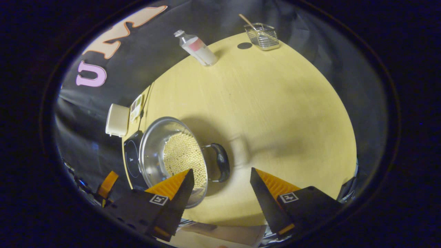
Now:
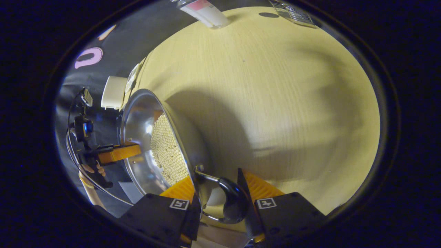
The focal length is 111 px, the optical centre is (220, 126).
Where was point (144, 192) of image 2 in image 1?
hidden
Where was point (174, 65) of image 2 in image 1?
[180, 98]
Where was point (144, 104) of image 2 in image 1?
[162, 128]
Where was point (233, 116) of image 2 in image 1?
[229, 129]
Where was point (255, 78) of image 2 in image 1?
[238, 104]
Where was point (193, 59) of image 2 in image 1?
[195, 94]
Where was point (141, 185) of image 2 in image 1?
hidden
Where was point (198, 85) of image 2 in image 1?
[203, 113]
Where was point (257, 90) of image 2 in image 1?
[241, 111]
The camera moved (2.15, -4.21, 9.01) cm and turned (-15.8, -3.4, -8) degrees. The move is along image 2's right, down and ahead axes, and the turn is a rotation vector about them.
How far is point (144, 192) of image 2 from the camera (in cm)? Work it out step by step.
In image 1: hidden, so can't triangulate
Depth ≈ 19.5 cm
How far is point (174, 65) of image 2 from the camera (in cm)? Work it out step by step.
In image 1: (180, 98)
Lens distortion: too large to triangulate
Depth ≈ 22.6 cm
